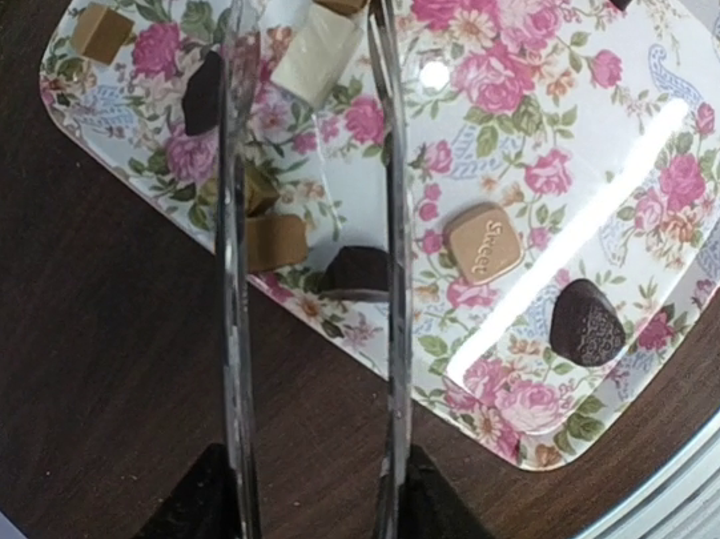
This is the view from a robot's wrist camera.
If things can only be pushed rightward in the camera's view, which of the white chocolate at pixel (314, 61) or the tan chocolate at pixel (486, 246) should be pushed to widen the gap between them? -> The tan chocolate.
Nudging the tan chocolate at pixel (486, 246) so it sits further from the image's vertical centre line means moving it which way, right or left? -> Right.
